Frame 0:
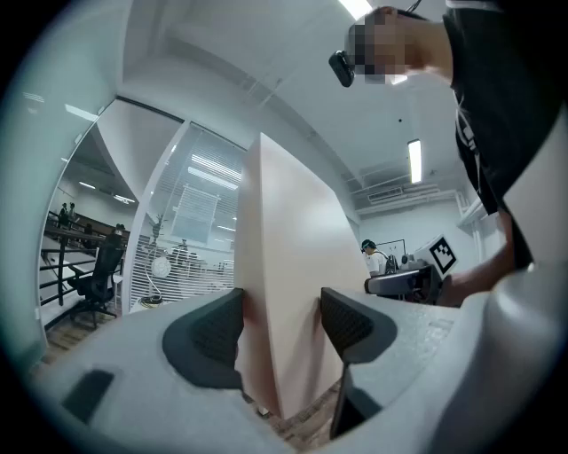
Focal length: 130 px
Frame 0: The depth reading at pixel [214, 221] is 1.1 metres.
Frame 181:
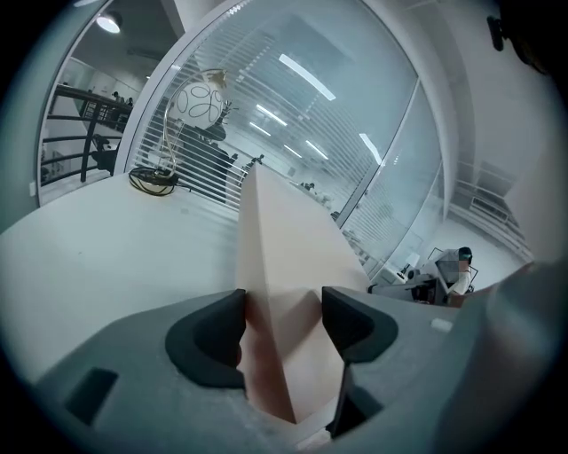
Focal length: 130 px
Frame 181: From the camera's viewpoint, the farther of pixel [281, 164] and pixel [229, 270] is pixel [281, 164].
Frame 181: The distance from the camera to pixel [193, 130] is 0.4 metres.
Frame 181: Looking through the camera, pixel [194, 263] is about 0.2 metres away.
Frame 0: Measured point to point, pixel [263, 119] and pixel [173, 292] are 2.3 metres apart.
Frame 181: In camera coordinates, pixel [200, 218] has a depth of 0.3 metres.
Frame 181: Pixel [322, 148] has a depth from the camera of 0.6 metres.
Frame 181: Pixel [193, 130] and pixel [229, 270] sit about 0.5 metres from each other.
